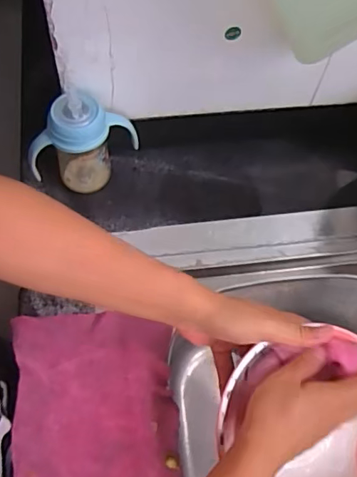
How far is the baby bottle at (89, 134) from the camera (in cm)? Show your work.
Edges: (92, 96), (37, 181)
Physical size: about 11.4 cm
Size in pixels = sqrt((92 - 37)^2 + (181 - 96)^2) = 101 px
Focal length: about 500 px
Distance from the camera = focal length * physical size / size in pixels = 500 * 11.4 / 101 = 56.4 cm
